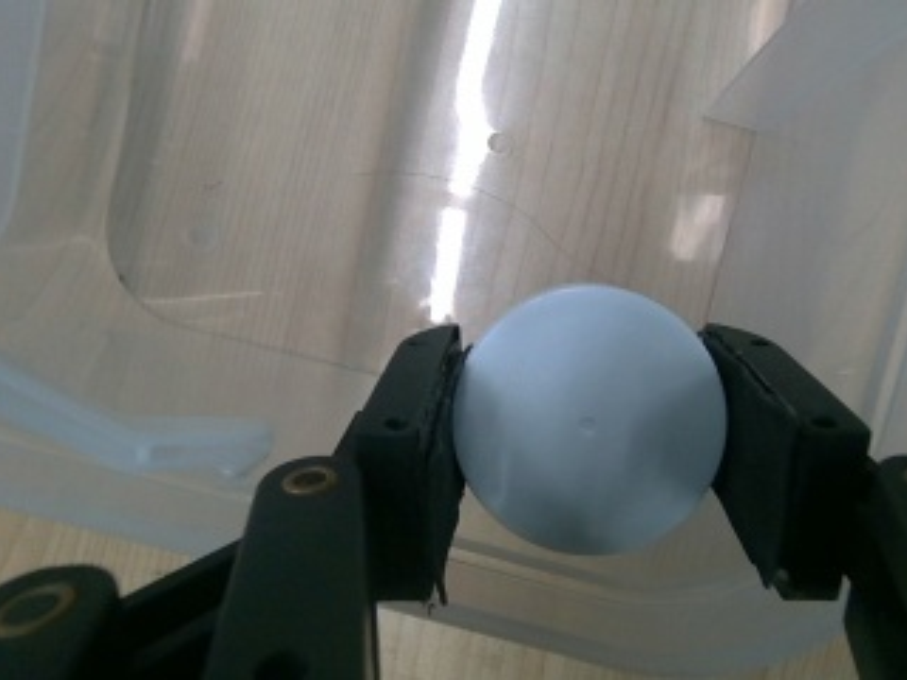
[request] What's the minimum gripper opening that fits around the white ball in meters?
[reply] 0.037
